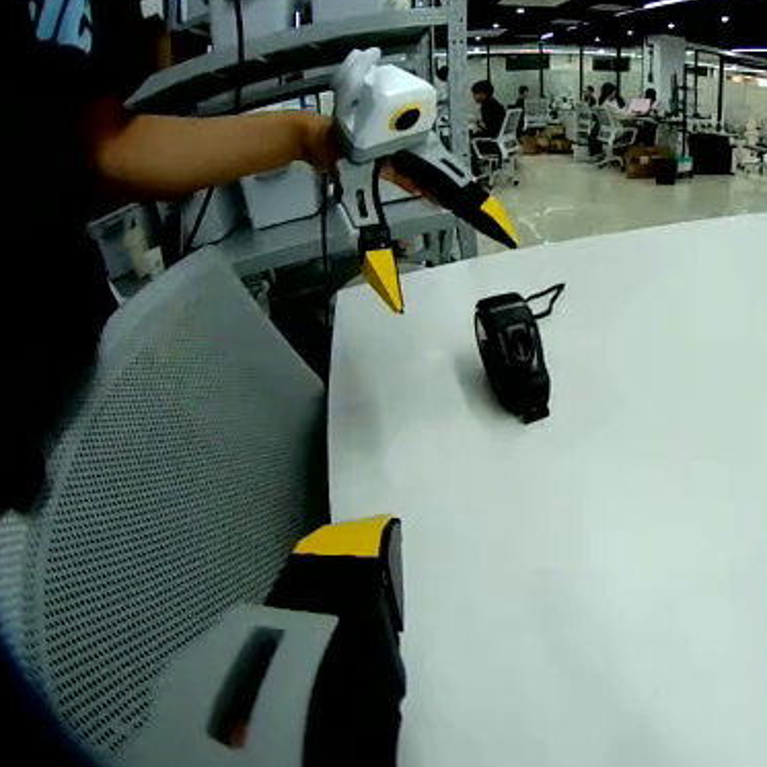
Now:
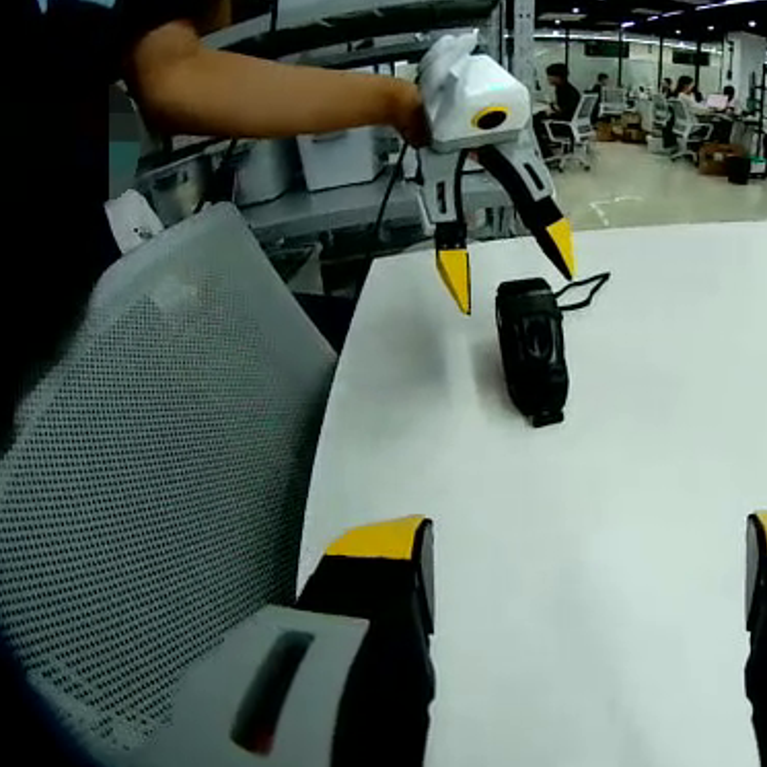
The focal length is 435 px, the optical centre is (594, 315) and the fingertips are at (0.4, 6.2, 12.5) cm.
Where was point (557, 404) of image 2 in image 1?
[543, 401]
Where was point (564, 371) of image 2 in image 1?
[544, 372]
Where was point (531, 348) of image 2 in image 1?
[516, 353]
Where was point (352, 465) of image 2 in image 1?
[364, 479]
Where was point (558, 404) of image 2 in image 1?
[543, 401]
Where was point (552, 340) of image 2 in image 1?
[532, 345]
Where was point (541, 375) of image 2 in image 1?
[524, 377]
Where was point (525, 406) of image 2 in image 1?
[513, 406]
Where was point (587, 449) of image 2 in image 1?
[573, 439]
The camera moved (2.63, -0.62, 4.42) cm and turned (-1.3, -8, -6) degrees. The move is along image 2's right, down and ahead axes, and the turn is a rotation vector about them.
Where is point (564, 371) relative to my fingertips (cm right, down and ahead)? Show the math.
Match in image 1: (544, 372)
Lens distortion: small
Without the rotation = (544, 372) rotated by (1.3, 8, 6) degrees = (600, 359)
Shift in x = 600 − 564 = 36 px
Pixels from centre = 600 − 594 = 6 px
Depth = (focal length × move right − pixels from centre × move ahead) ÷ shift = (435 × 2.63 − 6 × 4.42) ÷ 36 = (1144.05 − 26.52) ÷ 36 = 1117.53 ÷ 36 = 31.0 cm
Right of the camera = (x − centre x) × depth ÷ focal length = (564 − 594) × 31.0 ÷ 435 = -2.1 cm
Down from the camera = (y − centre y) × depth ÷ focal length = (371 − 315) × 31.0 ÷ 435 = 4.0 cm
Offset = (right, down, depth) − fingertips = (-2.1, 4.0, 31.0) − (0.4, 6.2, 12.5) = (-2.5, -2.2, 18.5) cm
Between the fingers? no
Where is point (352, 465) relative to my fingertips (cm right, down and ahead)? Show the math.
Match in image 1: (364, 479)
Lens distortion: large, but it mostly cancels out here
Without the rotation = (364, 479) rotated by (1.3, 8, 6) degrees = (424, 438)
Shift in x = 424 − 352 = 72 px
Pixels from centre = 424 − 594 = -170 px
Depth = (focal length × move right − pixels from centre × move ahead) ÷ shift = (435 × 2.63 − (-170) × 4.42) ÷ 72 = (1144.05 − (-751.4)) ÷ 72 = 1895.45 ÷ 72 = 26.3 cm
Right of the camera ≈ -17.3 cm
Down from the camera ≈ 10.7 cm
Offset = (right, down, depth) − fingertips = (-17.3, 10.7, 26.3) − (0.4, 6.2, 12.5) = (-17.7, 4.5, 13.8) cm
Between the fingers? no
